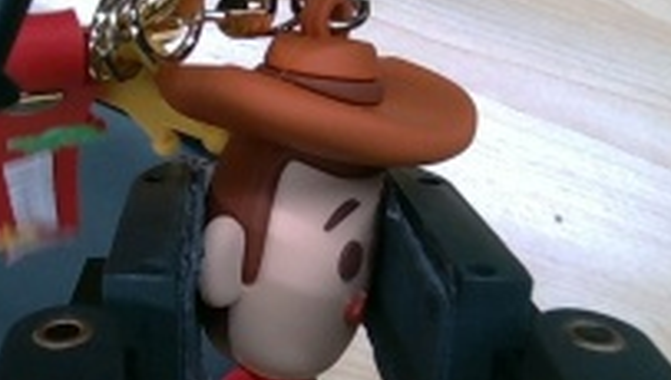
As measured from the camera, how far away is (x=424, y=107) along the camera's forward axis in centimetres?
8.8

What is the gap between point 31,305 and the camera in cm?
22.0

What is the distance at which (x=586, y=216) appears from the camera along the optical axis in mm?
253

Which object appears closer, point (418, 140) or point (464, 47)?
point (418, 140)

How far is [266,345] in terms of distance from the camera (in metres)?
0.09

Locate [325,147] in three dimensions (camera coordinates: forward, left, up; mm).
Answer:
(83, 1, 5)

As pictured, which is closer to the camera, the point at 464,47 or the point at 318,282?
the point at 318,282

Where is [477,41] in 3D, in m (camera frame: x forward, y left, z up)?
(0.259, -0.048, 0.051)

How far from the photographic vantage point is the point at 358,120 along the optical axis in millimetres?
83

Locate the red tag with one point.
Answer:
(31,160)

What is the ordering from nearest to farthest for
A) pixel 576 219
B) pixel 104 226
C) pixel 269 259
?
pixel 269 259 → pixel 104 226 → pixel 576 219

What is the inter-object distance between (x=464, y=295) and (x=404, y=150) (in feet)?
0.06

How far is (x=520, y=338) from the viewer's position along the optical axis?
7.9 cm

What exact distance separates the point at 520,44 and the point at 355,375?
0.415 ft

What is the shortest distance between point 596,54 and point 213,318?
0.682ft

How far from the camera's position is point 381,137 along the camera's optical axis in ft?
0.27

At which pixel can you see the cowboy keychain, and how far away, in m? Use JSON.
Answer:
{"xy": [295, 246], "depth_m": 0.090}

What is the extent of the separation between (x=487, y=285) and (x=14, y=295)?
187 millimetres

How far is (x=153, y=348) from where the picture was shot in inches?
2.96
